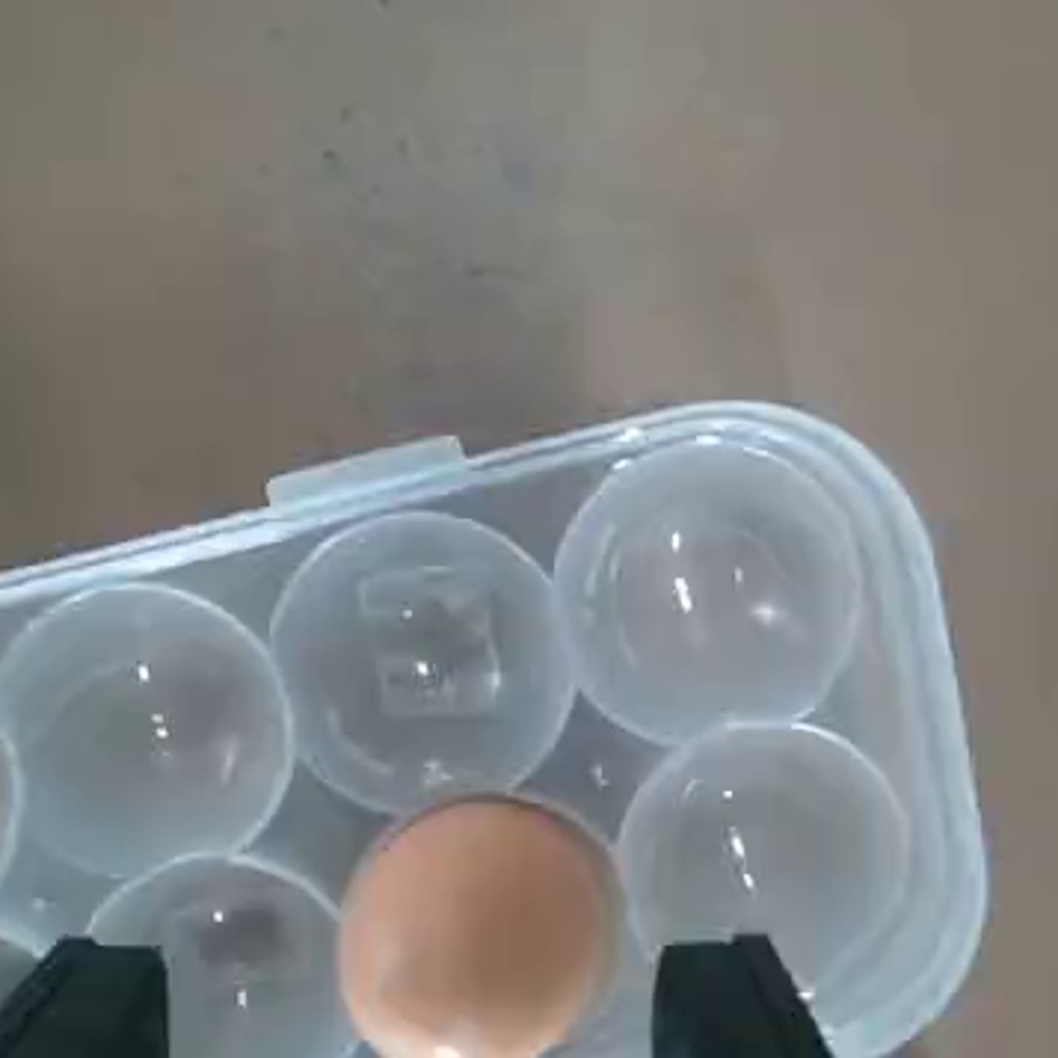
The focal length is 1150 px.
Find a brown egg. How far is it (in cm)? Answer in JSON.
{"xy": [478, 914], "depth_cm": 17.6}
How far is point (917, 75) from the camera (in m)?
0.201
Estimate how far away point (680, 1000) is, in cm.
11.9
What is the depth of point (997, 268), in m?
0.206
